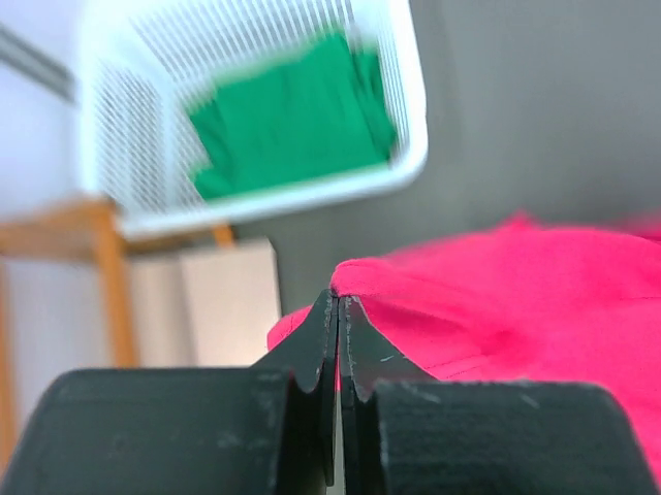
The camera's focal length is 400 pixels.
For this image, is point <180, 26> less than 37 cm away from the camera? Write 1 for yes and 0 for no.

0

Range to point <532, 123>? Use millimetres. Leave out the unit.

431

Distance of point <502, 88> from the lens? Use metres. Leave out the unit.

0.444

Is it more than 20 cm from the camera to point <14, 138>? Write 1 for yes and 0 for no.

1

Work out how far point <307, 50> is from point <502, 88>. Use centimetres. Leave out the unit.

22.3

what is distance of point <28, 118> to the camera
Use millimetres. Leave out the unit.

471

